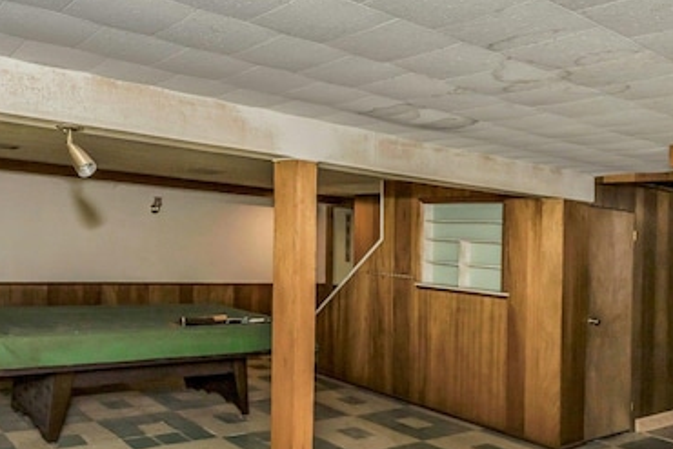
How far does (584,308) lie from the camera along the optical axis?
550 cm

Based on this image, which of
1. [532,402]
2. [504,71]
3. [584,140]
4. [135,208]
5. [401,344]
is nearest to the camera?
[504,71]

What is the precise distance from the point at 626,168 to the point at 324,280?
17.7 ft

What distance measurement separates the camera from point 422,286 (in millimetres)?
6138

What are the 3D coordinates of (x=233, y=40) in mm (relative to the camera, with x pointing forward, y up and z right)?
(2176, 634, -360)

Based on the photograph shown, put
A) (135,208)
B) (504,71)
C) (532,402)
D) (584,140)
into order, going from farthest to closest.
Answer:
(135,208) → (532,402) → (584,140) → (504,71)

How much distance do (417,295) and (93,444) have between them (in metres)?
3.25

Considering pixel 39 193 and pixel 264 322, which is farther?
pixel 39 193

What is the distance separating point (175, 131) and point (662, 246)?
17.1 feet

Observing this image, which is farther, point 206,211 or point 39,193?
point 206,211

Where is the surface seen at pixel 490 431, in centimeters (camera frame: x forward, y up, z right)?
(549, -174, 126)

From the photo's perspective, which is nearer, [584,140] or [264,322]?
[584,140]

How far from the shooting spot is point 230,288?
28.4 ft

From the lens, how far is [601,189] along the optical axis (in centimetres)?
570

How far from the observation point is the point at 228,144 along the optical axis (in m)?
3.11

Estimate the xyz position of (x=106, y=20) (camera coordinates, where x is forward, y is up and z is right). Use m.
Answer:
(1.95, 0.65, -0.73)

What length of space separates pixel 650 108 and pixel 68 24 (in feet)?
8.43

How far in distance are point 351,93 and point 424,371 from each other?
3792 mm

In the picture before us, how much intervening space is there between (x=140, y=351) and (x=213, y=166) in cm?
241

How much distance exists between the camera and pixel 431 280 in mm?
6189

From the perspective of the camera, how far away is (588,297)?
555 cm

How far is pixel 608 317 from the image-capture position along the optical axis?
5.77 m

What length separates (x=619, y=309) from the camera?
588 centimetres
